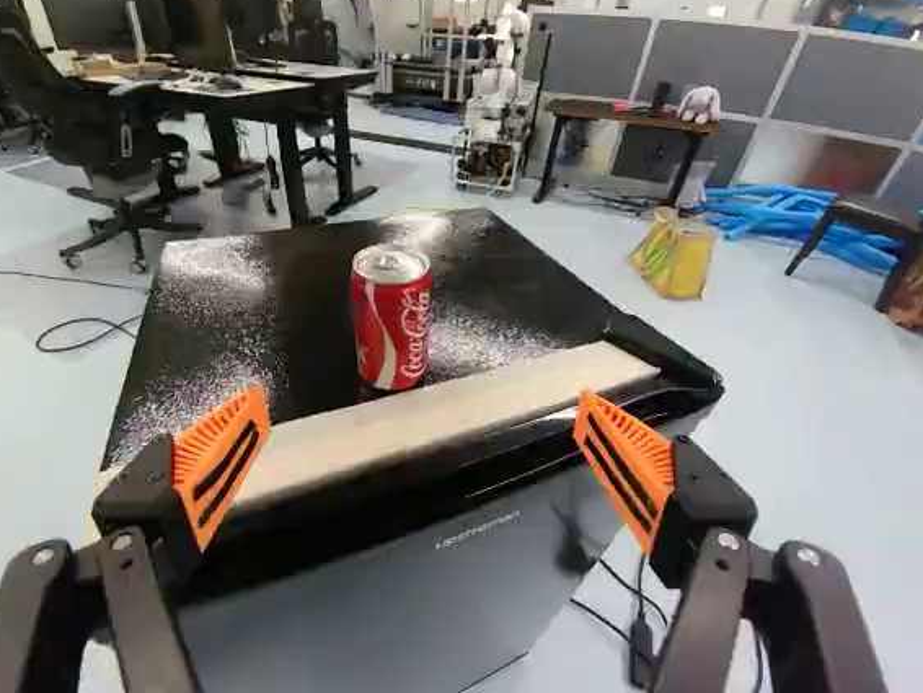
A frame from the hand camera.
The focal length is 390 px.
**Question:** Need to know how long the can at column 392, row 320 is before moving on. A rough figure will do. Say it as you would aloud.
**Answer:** Five inches.

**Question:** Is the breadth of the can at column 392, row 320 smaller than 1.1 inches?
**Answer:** No.

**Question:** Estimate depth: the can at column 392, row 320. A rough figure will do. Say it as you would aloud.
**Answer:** Eleven inches.

